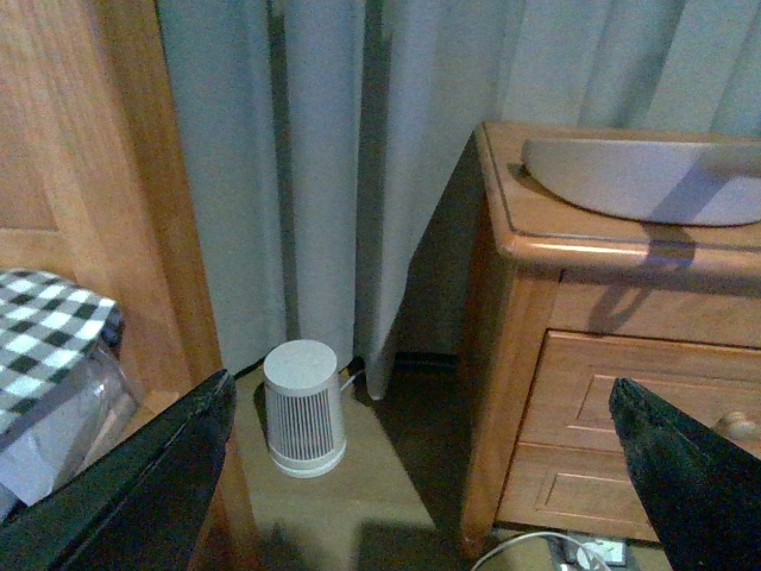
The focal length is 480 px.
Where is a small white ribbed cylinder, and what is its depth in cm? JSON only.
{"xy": [303, 408], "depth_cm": 70.6}
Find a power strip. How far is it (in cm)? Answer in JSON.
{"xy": [595, 553], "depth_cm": 61.9}
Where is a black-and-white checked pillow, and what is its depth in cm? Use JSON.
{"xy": [48, 339], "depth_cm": 27.1}
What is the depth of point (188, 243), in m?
0.338
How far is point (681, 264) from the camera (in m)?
0.349
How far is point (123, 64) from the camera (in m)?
0.248
